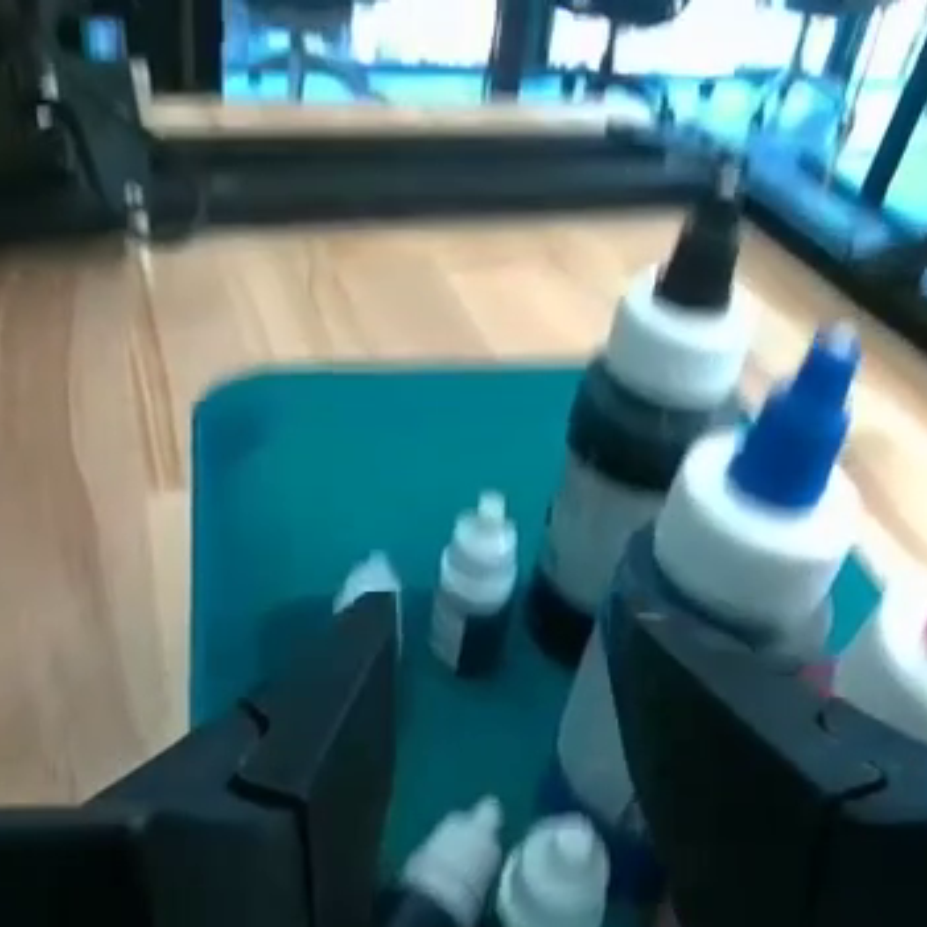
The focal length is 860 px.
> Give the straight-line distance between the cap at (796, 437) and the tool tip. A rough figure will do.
5 cm
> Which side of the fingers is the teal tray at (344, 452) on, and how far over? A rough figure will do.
left by 3 cm
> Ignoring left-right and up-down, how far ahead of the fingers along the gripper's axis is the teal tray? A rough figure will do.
10 cm
